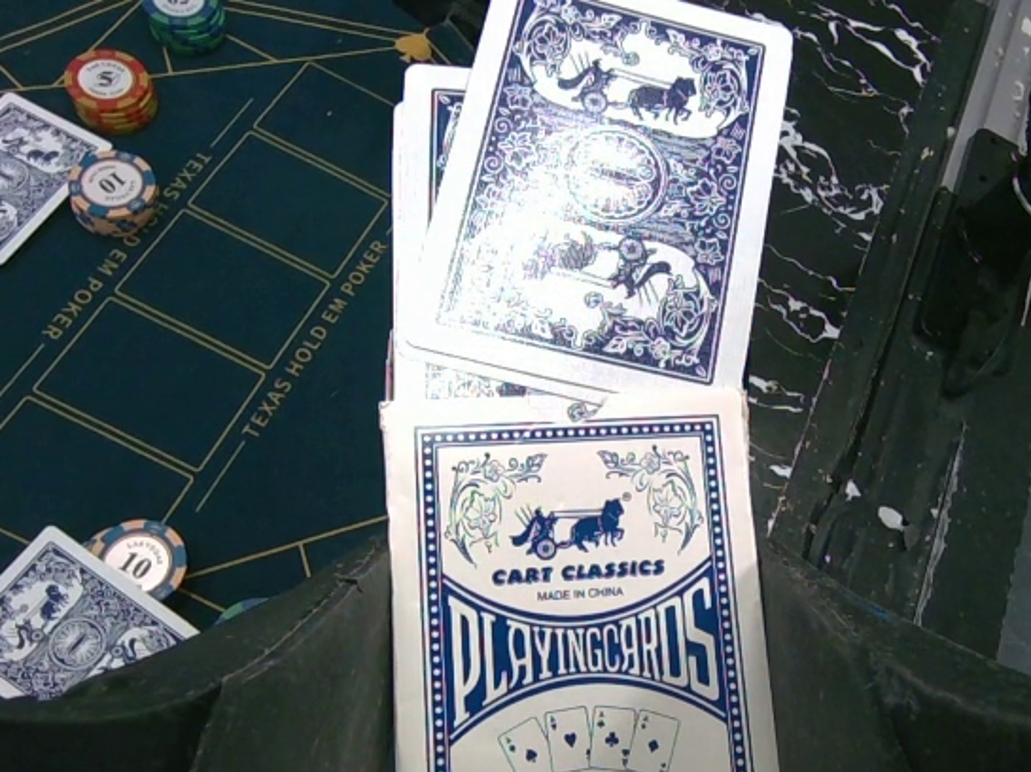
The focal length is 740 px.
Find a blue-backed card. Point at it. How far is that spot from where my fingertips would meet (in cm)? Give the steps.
Where the fingertips would meet: at (582, 550), depth ≈ 14.9 cm
Blue-backed card: at (598, 228), depth ≈ 14.2 cm
Forward = object depth - fingertip depth = 14.2 - 14.9 = -0.7 cm
Right of the fingertips ≈ 0.3 cm
Down from the fingertips ≈ -6.3 cm
Straight-line distance = √(forward² + right² + down²) = √((-0.7)² + 0.3² + (-6.3)²) = 6.3 cm
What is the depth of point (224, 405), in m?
0.374
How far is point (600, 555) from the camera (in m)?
0.129
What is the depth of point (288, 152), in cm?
42.4
